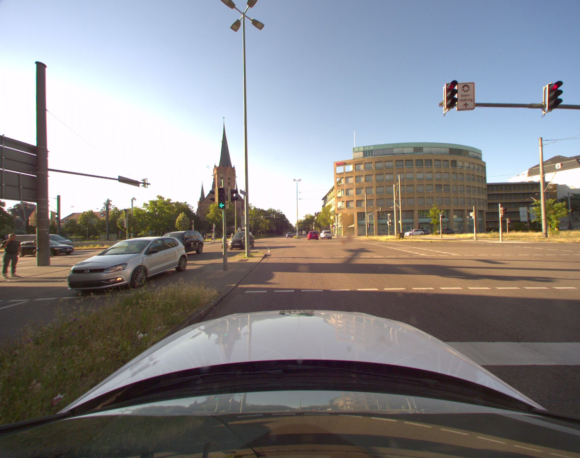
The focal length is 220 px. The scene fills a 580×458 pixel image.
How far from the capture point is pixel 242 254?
13.3m

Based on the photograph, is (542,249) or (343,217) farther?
(343,217)

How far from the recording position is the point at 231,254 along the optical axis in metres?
14.8

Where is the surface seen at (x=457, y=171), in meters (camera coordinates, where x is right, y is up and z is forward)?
(46.71, 15.82, 62.08)

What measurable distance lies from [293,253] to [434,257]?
24.8ft

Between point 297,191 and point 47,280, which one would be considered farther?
point 297,191

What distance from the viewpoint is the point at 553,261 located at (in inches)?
363

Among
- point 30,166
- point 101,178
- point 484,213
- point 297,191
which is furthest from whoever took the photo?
point 484,213

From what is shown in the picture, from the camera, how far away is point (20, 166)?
11.9 meters

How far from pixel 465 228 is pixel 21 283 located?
8149 cm

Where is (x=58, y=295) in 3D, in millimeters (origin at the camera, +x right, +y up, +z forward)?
(-6345, -1804, 5836)

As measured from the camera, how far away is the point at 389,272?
7.40 m

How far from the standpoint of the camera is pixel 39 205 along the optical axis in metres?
12.4

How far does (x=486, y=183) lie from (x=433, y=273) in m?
84.2

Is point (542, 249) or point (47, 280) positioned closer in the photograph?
point (47, 280)

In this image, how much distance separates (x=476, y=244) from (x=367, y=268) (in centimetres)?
1469

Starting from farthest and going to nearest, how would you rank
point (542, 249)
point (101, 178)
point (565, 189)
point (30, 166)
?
point (565, 189) → point (101, 178) → point (542, 249) → point (30, 166)

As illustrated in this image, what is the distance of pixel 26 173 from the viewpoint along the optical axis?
12193mm

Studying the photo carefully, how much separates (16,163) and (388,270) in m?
19.7

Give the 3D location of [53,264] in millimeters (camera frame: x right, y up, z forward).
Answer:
(-14752, -2228, 13282)

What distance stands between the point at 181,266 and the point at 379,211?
6065 centimetres

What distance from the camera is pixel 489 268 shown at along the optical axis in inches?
310

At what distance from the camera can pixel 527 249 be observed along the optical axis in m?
13.9
